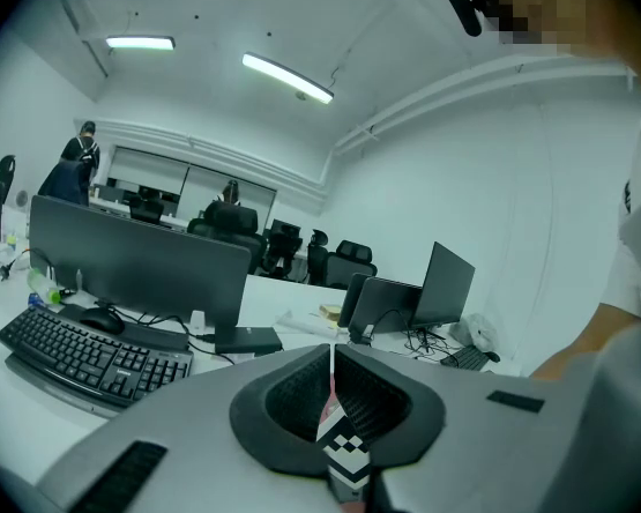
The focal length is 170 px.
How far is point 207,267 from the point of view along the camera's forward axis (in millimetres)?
413

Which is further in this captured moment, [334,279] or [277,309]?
[334,279]

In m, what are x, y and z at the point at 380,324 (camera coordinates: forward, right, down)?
(0.701, 0.259, 0.296)

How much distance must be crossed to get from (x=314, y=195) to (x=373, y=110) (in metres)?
1.92

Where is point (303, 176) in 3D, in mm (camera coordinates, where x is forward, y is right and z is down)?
(2865, -310, -1390)

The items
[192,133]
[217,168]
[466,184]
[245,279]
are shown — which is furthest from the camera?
[217,168]

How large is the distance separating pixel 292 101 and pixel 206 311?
10.933ft

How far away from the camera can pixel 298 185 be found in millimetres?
3266

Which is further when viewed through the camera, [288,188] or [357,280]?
[288,188]

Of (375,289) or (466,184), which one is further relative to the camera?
(466,184)

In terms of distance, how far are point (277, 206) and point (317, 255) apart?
6.187 ft

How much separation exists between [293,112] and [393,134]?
176.5cm

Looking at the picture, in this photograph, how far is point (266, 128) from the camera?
102.63 inches

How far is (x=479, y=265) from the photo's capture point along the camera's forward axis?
1012 millimetres

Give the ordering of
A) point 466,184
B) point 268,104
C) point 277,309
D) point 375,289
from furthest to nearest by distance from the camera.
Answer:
point 268,104
point 466,184
point 277,309
point 375,289

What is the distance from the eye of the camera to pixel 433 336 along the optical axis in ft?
2.65

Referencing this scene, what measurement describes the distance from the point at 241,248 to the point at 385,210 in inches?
78.78

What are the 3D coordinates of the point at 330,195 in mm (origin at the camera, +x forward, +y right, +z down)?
(3540, 209, -1276)

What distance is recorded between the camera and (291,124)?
8.908ft

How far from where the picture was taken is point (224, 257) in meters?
0.43

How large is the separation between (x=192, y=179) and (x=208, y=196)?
1.535 feet

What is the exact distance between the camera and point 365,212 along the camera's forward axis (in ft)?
7.96

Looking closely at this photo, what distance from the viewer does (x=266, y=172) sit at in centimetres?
300.5
